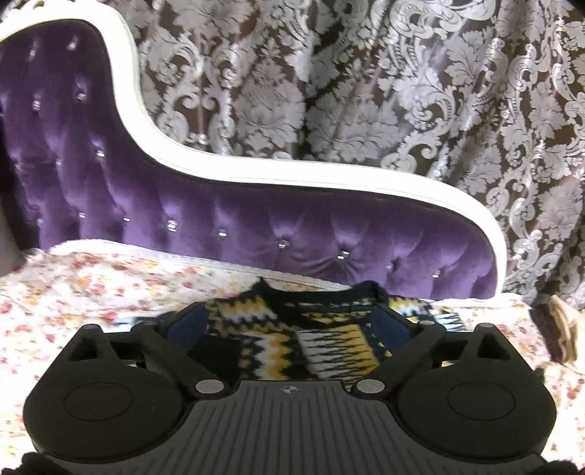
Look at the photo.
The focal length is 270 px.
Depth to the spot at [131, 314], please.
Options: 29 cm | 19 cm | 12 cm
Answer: 29 cm
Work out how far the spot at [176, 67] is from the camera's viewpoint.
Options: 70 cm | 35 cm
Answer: 35 cm
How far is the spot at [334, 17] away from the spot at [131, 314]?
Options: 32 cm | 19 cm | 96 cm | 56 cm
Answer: 56 cm
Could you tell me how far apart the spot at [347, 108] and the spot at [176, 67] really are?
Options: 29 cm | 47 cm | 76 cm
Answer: 29 cm
